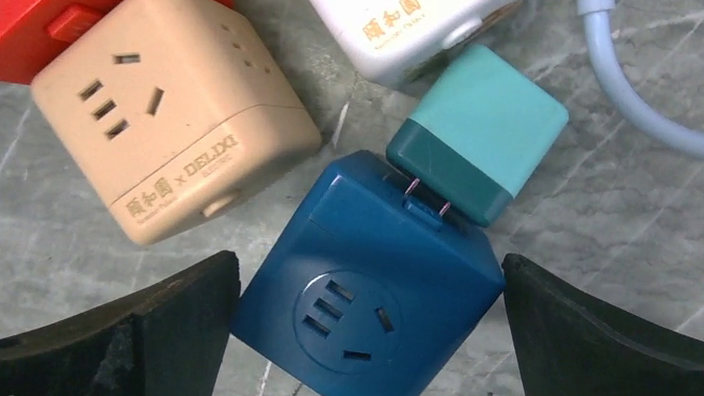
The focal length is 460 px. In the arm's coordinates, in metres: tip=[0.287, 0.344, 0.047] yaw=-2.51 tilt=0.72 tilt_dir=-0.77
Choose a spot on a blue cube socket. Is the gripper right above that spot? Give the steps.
Blue cube socket: pixel (377, 285)
Spot straight below the gripper: (369, 262)
Error right in the image ≈ 0.006 m
Error up in the image ≈ 0.000 m
Image right, in the arm's axes = (cos(yaw), sin(yaw)) = (cos(-2.51), sin(-2.51)) = (-0.807, -0.590)
Image up, in the arm's axes = (-sin(yaw), cos(yaw)) = (0.590, -0.807)
Move = error right * image right + error up * image up = 0.006 * (-0.807, -0.590) + 0.000 * (0.590, -0.807) = (-0.005, -0.004) m
Goal = tip + move = (0.287, 0.344) + (-0.005, -0.004) = (0.282, 0.340) m
Length of the move = sqrt((-0.005)^2 + (-0.004)^2) = 0.006 m
Lined up (within 0.02 m)? 0.006 < 0.02, so yes
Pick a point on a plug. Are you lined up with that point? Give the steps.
Plug: pixel (166, 99)
Spot straight below the gripper: (369, 262)
Error right in the image ≈ -0.051 m
Error up in the image ≈ 0.049 m
Image right, in the arm's axes = (cos(yaw), sin(yaw)) = (cos(-2.51), sin(-2.51)) = (-0.807, -0.590)
Image up, in the arm's axes = (-sin(yaw), cos(yaw)) = (0.590, -0.807)
Move = error right * image right + error up * image up = -0.051 * (-0.807, -0.590) + 0.049 * (0.590, -0.807) = (0.070, -0.009) m
Goal = tip + move = (0.287, 0.344) + (0.070, -0.009) = (0.357, 0.335) m
Length of the move = sqrt(0.070^2 + (-0.009)^2) = 0.071 m
Lined up (within 0.02 m)? 0.071 >= 0.02, so no
